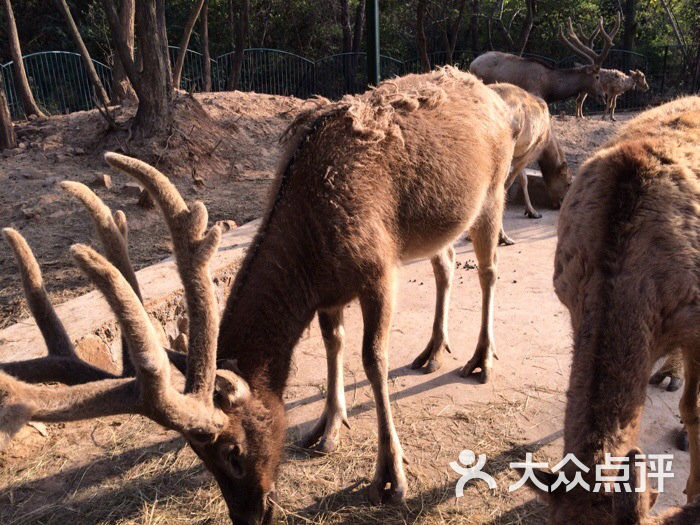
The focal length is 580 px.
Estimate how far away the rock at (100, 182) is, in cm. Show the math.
Endpoints: (89, 183), (112, 183)
Actual size ~ 29.2 cm
Apparent size = 112 - 89 = 23 px
Distance from the camera = focal length * actual size / apparent size = 580 * 29.2 / 23 = 736.3 cm
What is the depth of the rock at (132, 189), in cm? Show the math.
Endpoints: (124, 184), (141, 195)
Actual size ~ 26.2 cm
Apparent size = sqrt((141 - 124)**2 + (195 - 184)**2) = 20 px
Distance from the camera = focal length * actual size / apparent size = 580 * 26.2 / 20 = 759.8 cm
